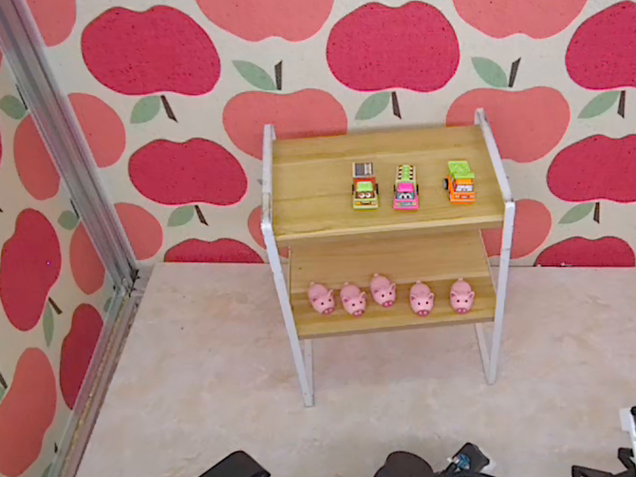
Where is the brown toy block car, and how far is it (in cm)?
(365, 189), 82.1 cm
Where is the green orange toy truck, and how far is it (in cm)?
(459, 184), 83.2 cm
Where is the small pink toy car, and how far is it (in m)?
(406, 199), 0.824 m
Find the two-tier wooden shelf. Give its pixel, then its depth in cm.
(369, 236), 81.6 cm
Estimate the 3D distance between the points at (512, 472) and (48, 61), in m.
0.870
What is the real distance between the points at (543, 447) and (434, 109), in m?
0.525
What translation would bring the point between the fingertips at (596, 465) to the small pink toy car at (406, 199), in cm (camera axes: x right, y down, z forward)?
-22.6, -31.6, -0.4
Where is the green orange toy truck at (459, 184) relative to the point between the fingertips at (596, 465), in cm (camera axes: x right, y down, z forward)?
-16.3, -33.4, 0.4
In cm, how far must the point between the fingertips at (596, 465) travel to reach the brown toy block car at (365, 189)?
42.7
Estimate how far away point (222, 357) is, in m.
1.122
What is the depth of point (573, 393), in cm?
108.0
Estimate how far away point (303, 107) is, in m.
1.040
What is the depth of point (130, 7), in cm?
92.1
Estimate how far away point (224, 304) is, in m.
1.195
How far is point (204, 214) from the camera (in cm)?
119.1
